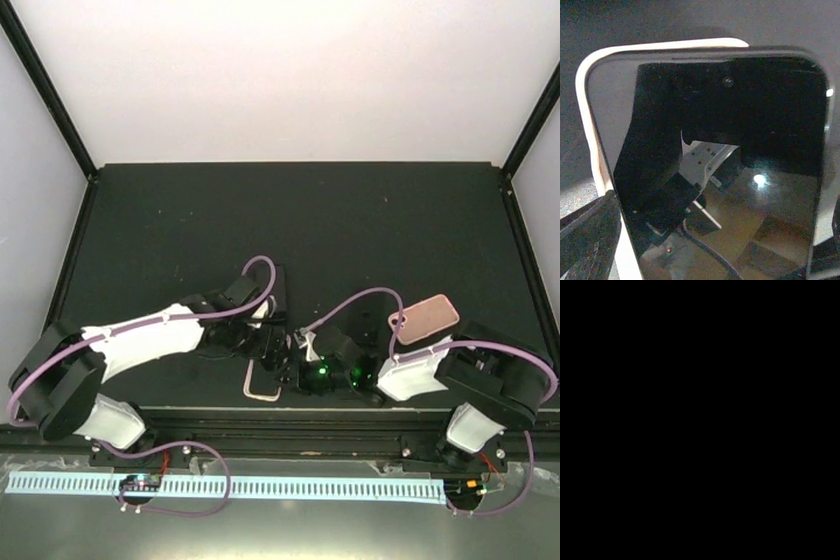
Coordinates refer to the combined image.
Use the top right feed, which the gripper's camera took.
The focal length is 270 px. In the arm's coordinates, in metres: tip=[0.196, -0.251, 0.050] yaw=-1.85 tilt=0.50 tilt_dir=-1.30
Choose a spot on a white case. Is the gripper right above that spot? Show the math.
White case: pixel (590, 130)
Where the gripper would land: (692, 171)
Offset right in the picture ≈ -0.043 m
Offset up in the picture ≈ 0.025 m
Picture right, in the arm's axes = (cos(yaw), sin(yaw)) = (cos(-1.85), sin(-1.85)) = (-0.276, -0.961)
Picture up, in the arm's axes = (-sin(yaw), cos(yaw)) = (0.961, -0.276)
Move = offset right · picture right + offset up · picture up = -0.043 · (-0.276, -0.961) + 0.025 · (0.961, -0.276) = (0.036, 0.034) m
Target = tip + move = (0.196, -0.251) + (0.036, 0.034) = (0.232, -0.217) m
Distance to move = √(0.036² + 0.034²) = 0.050 m
Lined up (within 0.02 m)? 0.050 ≥ 0.02, so no
